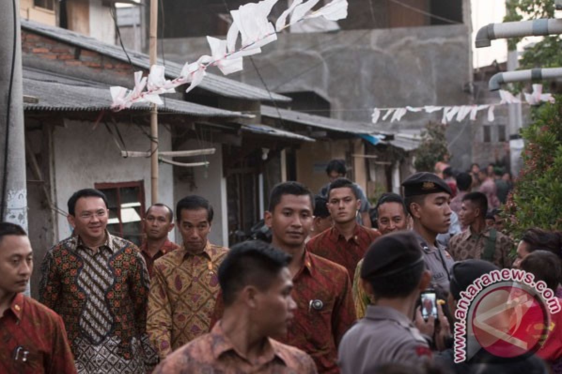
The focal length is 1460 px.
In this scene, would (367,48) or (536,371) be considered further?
(367,48)

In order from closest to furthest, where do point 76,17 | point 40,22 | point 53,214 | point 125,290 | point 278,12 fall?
point 125,290, point 53,214, point 40,22, point 76,17, point 278,12

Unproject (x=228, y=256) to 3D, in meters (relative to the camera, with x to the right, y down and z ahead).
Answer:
(-0.21, 0.29, 6.00)

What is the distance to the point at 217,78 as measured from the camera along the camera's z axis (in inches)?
1287

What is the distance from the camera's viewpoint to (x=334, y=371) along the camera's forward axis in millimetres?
8464

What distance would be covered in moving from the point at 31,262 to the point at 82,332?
2819 mm

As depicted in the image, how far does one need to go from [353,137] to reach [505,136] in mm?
26506

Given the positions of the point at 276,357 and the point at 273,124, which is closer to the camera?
the point at 276,357

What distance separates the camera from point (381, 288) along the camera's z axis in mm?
6081

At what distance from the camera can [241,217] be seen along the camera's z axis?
29.7 metres

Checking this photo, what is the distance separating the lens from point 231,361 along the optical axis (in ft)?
18.7

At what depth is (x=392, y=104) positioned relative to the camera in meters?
53.2

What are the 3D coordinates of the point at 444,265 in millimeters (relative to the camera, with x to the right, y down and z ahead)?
(1047, 503, 9390)

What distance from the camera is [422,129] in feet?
177

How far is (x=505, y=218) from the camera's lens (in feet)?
50.3

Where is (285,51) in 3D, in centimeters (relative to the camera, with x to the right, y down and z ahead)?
(17, -503, 5443)

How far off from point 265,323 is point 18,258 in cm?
261

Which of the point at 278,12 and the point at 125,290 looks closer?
the point at 125,290

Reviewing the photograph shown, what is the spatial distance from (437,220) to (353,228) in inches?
105

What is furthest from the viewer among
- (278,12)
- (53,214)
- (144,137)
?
(278,12)

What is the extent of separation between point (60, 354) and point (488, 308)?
2582 mm

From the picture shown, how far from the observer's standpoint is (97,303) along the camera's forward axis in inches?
427

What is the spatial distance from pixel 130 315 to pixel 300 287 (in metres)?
2.89
